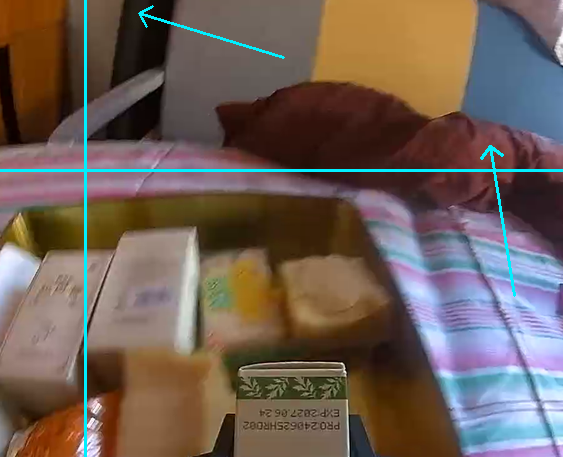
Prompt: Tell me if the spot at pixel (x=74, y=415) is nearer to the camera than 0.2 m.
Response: yep

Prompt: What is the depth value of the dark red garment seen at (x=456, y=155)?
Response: Maybe 0.372 m.

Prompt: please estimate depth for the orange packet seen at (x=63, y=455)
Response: It's roughly 0.109 m from the lens.

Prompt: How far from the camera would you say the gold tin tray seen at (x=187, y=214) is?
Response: It's roughly 0.291 m from the lens.

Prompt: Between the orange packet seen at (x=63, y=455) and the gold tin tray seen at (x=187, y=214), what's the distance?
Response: Best guess: 0.204 m.

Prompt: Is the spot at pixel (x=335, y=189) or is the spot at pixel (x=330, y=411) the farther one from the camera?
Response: The spot at pixel (x=335, y=189) is the more distant one.

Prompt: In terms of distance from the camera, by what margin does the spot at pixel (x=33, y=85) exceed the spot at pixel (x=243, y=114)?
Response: Approximately 0.343 m.

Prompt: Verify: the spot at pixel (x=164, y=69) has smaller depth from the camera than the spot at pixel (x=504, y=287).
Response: nope

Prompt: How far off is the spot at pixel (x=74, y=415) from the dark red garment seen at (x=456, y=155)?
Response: The distance is about 0.395 m.

